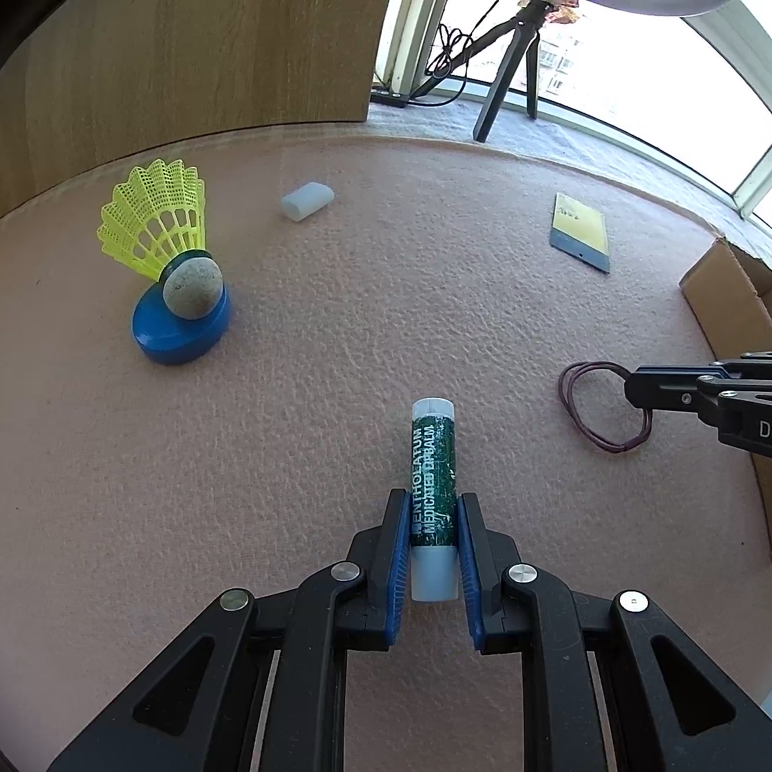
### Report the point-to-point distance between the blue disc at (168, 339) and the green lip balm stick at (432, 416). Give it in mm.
116 millimetres.

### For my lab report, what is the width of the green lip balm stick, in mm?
14 millimetres.

